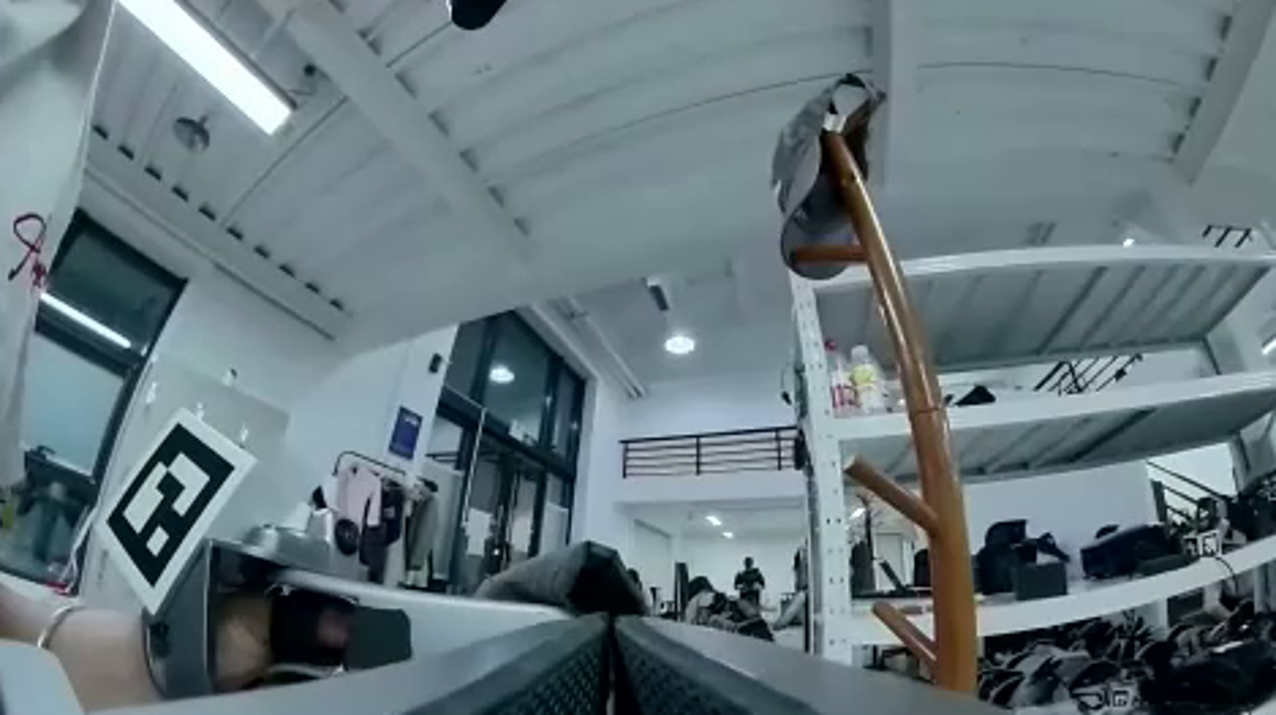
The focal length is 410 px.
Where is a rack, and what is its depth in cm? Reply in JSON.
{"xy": [937, 466], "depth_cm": 27.3}
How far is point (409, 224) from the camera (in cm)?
214.0
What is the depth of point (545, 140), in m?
1.671
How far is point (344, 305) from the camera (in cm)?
287.9
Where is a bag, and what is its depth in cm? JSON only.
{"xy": [561, 583], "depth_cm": 14.6}
